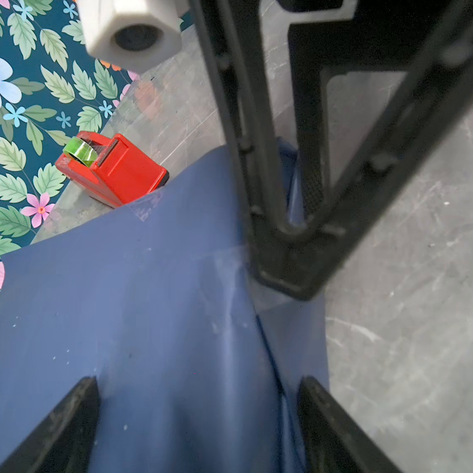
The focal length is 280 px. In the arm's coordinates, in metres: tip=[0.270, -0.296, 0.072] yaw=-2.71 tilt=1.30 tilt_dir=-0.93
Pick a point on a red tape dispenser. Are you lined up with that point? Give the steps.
Red tape dispenser: at (106, 165)
Going straight down, the gripper lands at: (197, 395)
Offset right in the picture ≈ -0.099 m
Offset up in the picture ≈ 0.202 m
Picture right, in the arm's axes = (cos(yaw), sin(yaw)) = (cos(-2.71), sin(-2.71)) = (-0.908, -0.418)
Picture up, in the arm's axes = (-sin(yaw), cos(yaw)) = (0.418, -0.908)
Move = offset right * picture right + offset up * picture up = -0.099 * (-0.908, -0.418) + 0.202 * (0.418, -0.908) = (0.174, -0.142) m
Target = tip + move = (0.270, -0.296) + (0.174, -0.142) = (0.444, -0.438) m
Length of the move = sqrt(0.174^2 + (-0.142)^2) = 0.225 m
Lined up (within 0.02 m)? 0.225 >= 0.02, so no
